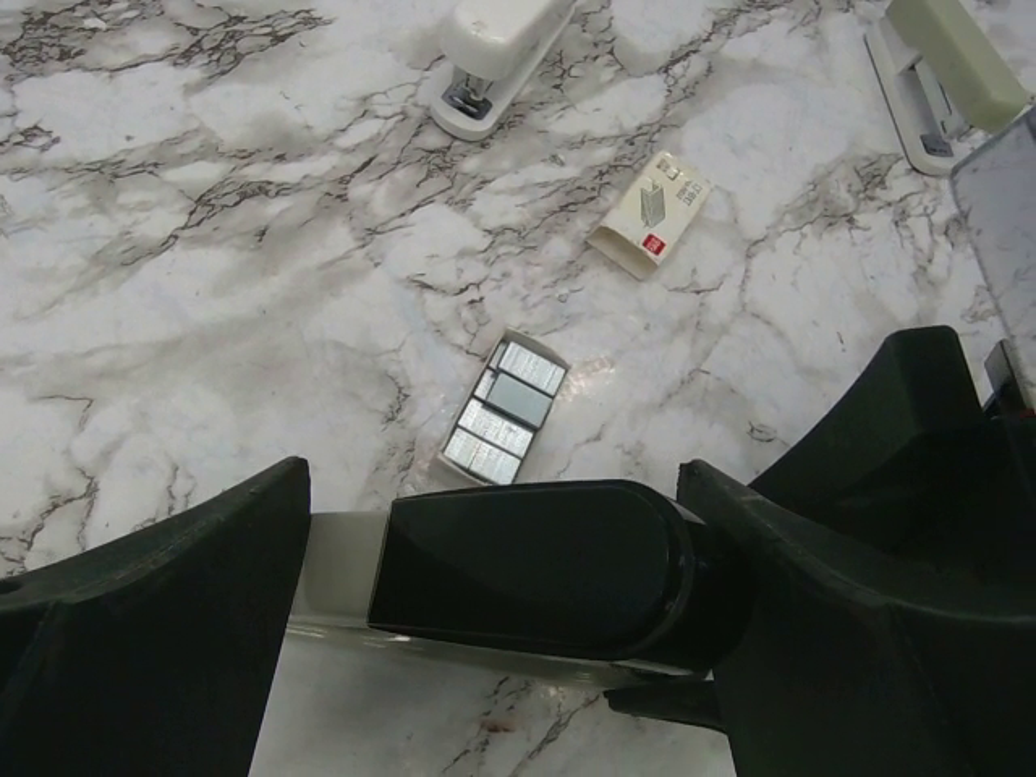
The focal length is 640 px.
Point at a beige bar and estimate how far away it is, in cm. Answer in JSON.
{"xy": [947, 65], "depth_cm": 32.6}
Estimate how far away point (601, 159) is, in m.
0.29
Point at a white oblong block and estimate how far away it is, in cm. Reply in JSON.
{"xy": [494, 49], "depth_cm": 23.5}
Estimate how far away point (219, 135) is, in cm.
24.8
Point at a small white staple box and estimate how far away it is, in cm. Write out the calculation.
Location: (651, 211)
Edge pixels: (624, 193), (680, 234)
Apparent size = √((680 − 624)² + (234 − 193)²) = 69 px
Actual size ≈ 3.0 cm
Depth = focal length × actual size ÷ apparent size = 640 × 3.0 ÷ 69 = 27.8 cm
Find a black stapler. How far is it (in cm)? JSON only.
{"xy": [534, 567], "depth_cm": 10.3}
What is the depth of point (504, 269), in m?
0.26
